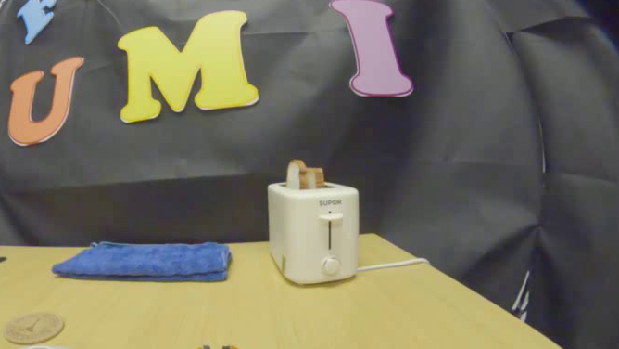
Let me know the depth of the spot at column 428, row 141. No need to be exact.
74 centimeters
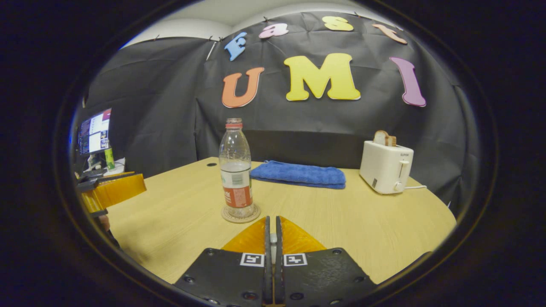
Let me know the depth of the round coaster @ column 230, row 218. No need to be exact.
27 centimeters
